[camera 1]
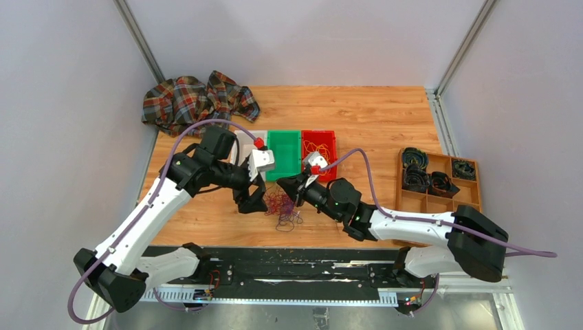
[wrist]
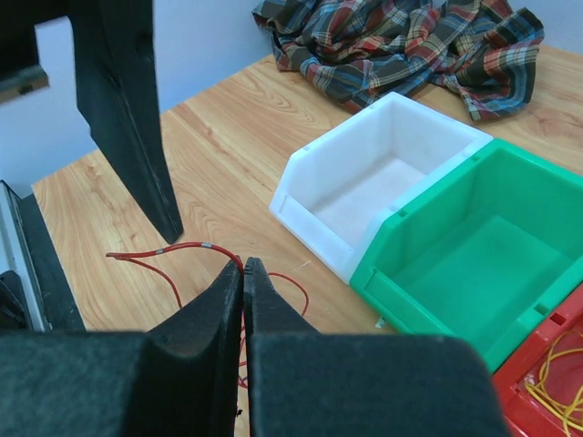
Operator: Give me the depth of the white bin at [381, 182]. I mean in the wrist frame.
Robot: ~17.9in
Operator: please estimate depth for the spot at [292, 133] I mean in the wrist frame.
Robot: ~21.2in
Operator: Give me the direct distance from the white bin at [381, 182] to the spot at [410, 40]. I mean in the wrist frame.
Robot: ~9.2in
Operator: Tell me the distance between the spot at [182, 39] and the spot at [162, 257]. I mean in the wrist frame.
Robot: ~15.3in
